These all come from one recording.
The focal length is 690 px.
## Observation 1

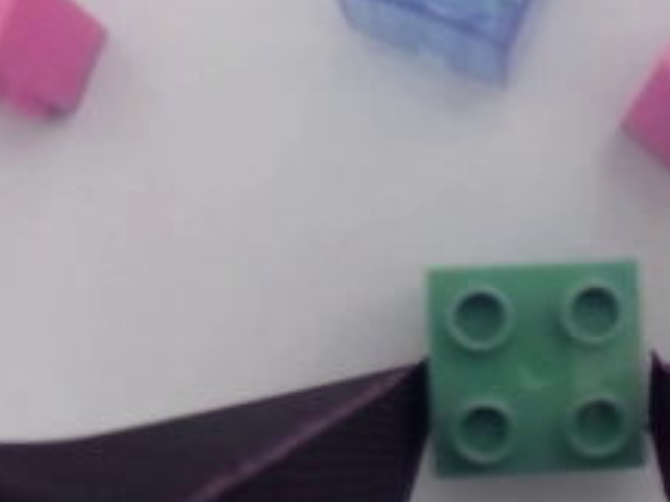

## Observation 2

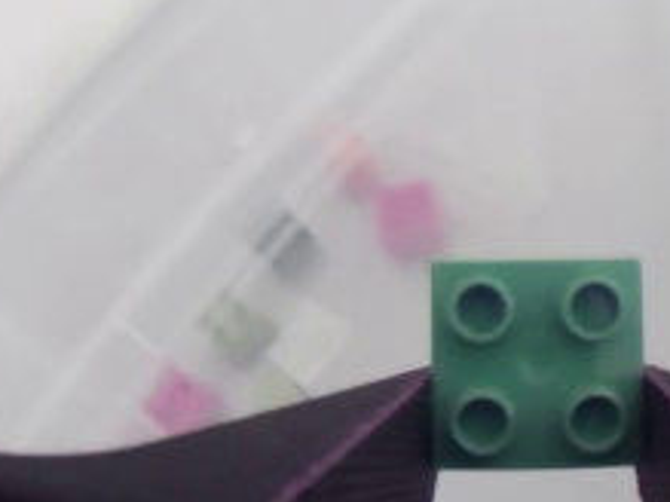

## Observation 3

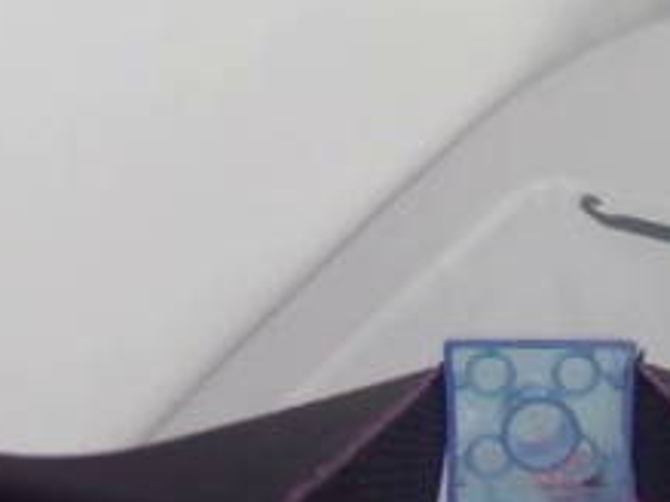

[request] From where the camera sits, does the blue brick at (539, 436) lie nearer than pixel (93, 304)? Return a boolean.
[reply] true
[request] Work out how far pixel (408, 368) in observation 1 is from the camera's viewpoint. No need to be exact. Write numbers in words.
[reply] one hundred two millimetres
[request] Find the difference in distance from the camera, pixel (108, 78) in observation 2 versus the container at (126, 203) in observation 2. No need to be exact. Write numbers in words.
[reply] three hundred nine millimetres
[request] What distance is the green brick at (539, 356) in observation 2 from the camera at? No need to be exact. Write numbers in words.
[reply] ninety-one millimetres
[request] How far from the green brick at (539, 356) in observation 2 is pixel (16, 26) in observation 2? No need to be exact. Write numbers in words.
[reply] six hundred fifty-four millimetres
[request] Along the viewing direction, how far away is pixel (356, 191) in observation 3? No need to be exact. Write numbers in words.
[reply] seven hundred forty millimetres
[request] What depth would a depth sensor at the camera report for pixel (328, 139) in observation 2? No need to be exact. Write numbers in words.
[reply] two hundred millimetres
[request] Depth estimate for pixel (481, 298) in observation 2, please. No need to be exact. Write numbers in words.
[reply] ninety-four millimetres
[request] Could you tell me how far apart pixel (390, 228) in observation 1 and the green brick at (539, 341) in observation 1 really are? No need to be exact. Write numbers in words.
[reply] thirty-six millimetres
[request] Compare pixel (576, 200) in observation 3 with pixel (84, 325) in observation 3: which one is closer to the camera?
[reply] pixel (576, 200) in observation 3
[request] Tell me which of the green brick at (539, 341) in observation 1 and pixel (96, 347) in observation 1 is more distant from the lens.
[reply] pixel (96, 347) in observation 1
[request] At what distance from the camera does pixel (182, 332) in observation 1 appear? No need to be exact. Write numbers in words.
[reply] one hundred twenty-eight millimetres
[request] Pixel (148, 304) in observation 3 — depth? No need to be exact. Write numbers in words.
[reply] six hundred twenty-one millimetres
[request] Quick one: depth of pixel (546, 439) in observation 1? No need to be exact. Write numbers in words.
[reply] ninety-six millimetres
